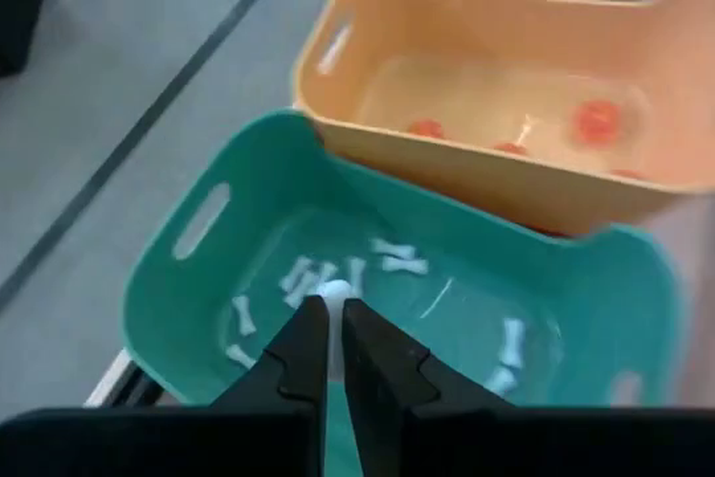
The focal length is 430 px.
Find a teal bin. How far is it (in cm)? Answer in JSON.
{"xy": [282, 203], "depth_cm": 27.3}
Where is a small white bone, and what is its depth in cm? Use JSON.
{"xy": [241, 300], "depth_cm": 26.2}
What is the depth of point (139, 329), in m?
0.20
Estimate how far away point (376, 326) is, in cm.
8.7
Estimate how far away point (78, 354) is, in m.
1.21
